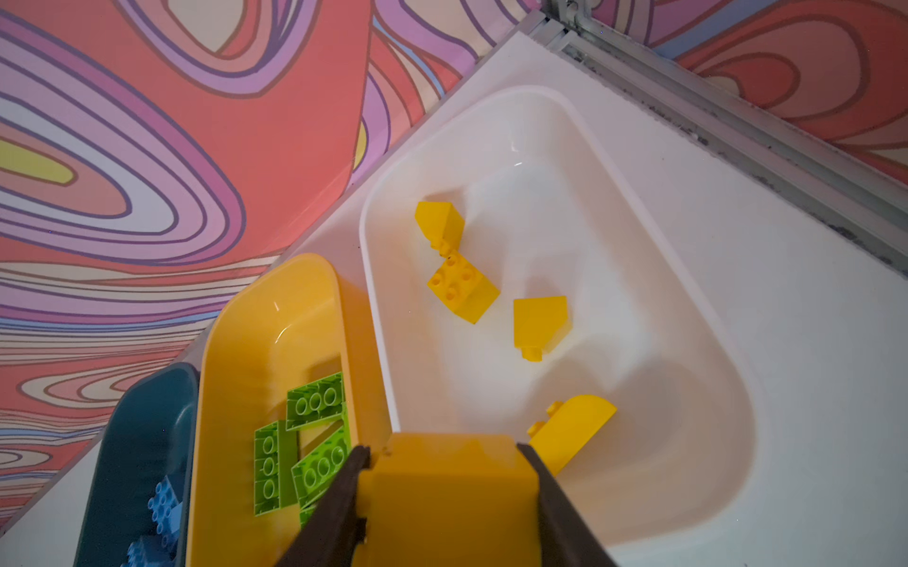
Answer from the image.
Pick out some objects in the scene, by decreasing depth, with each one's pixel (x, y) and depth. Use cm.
- dark blue plastic bin: [148, 436]; 35.8 cm
- yellow plastic bin: [300, 323]; 33.0 cm
- blue toy block: [166, 507]; 32.1 cm
- green toy block: [275, 450]; 27.8 cm
- green toy block: [322, 400]; 26.6 cm
- green toy block: [312, 475]; 26.1 cm

